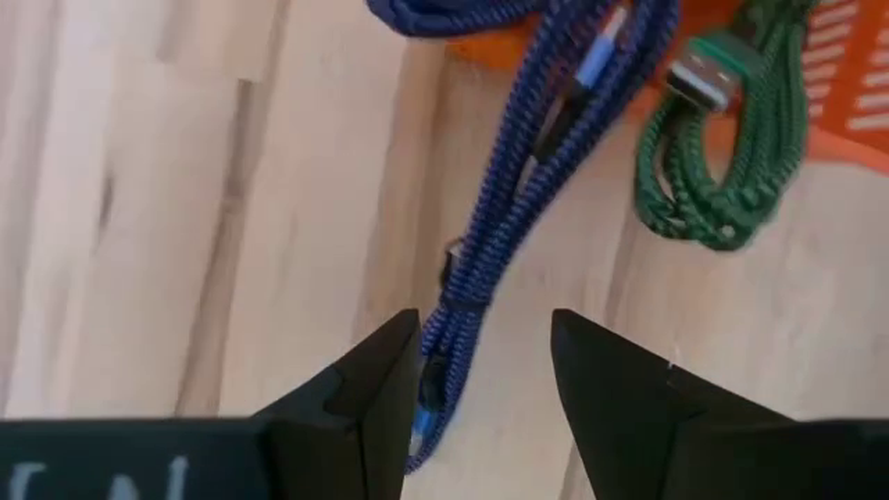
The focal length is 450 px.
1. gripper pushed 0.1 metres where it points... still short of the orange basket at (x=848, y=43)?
no
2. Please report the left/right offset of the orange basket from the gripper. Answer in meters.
0.123 metres to the right
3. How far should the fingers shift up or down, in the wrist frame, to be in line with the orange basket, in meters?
0.071 metres up
